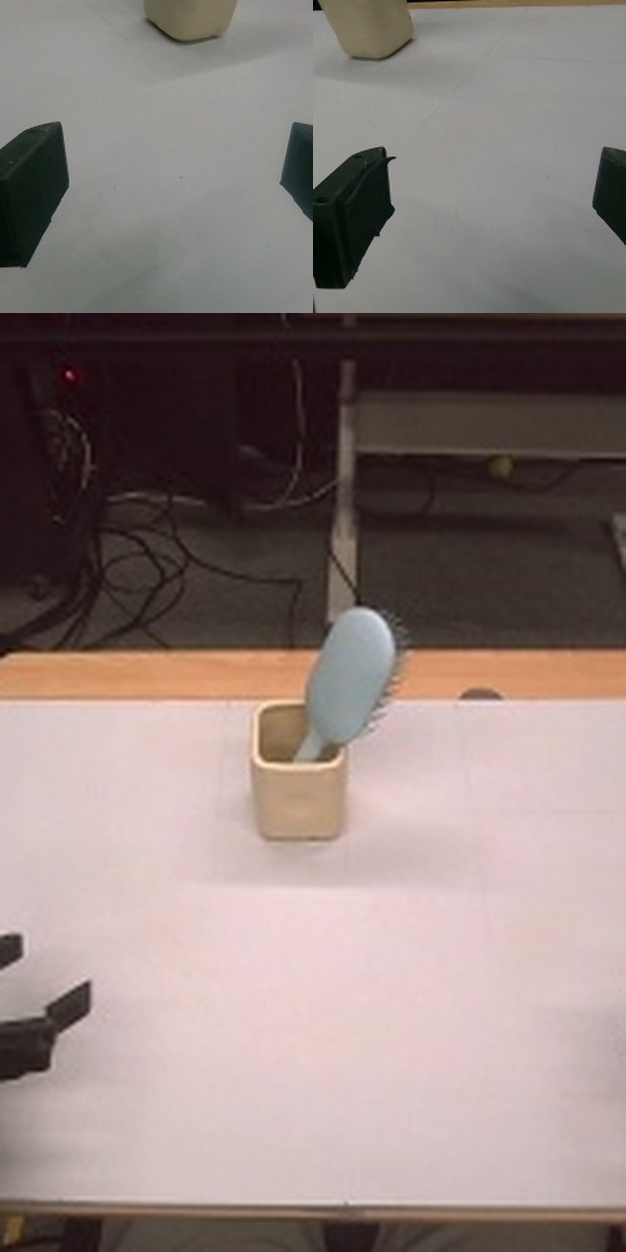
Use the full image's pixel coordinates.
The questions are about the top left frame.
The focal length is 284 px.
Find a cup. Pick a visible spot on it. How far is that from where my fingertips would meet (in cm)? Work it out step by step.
Where the fingertips would meet: at (174, 144), depth ≈ 10.8 cm
Cup: at (189, 18), depth ≈ 27.7 cm
Forward = object depth - fingertip depth = 27.7 - 10.8 = 16.9 cm
Right of the fingertips ≈ 2.3 cm
Down from the fingertips ≈ -13.1 cm
Distance = sqrt(forward^2 + right^2 + down^2) = sqrt(16.9^2 + 2.3^2 + (-13.1)^2) = 21.5 cm
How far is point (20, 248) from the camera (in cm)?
7.3
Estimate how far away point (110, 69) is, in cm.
25.1
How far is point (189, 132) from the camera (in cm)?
21.1
